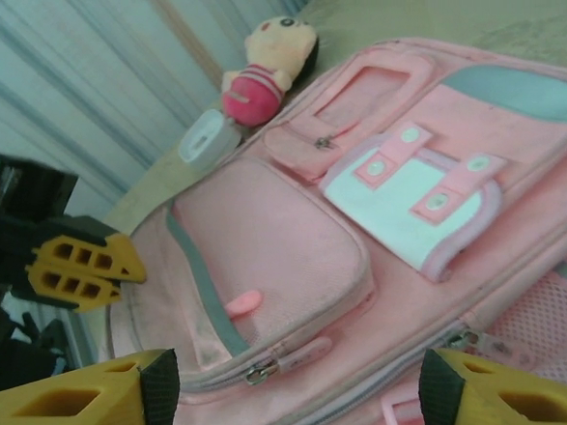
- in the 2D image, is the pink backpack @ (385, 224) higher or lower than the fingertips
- The pink backpack @ (385, 224) is higher in the 2D image.
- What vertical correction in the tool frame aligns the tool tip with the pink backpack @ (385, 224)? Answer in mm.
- Move the gripper 25 millimeters down.
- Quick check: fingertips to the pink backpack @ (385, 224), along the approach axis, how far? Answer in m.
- 0.141 meters forward.
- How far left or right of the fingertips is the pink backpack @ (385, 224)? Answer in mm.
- 51 millimeters to the right, approximately.
